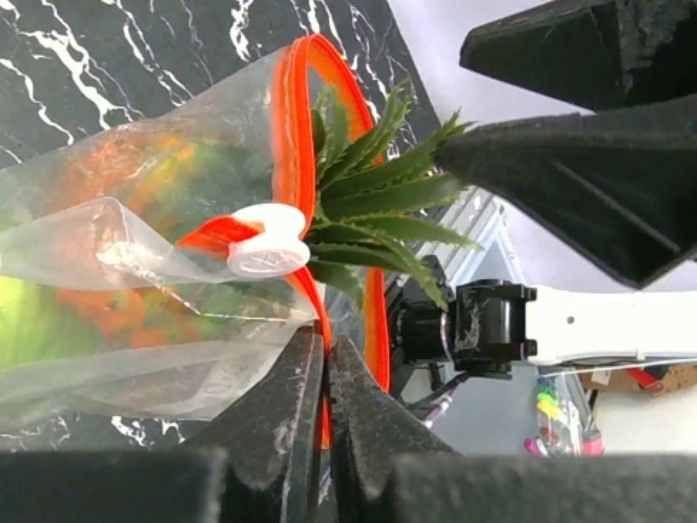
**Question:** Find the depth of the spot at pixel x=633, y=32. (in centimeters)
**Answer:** 20.9

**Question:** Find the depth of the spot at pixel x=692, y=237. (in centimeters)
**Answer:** 18.6

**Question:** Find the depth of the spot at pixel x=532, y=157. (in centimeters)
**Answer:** 19.1

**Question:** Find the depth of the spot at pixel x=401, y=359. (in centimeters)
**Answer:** 62.1

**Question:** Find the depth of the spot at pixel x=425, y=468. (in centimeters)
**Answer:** 3.4

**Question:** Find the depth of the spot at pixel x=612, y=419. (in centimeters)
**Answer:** 297.8

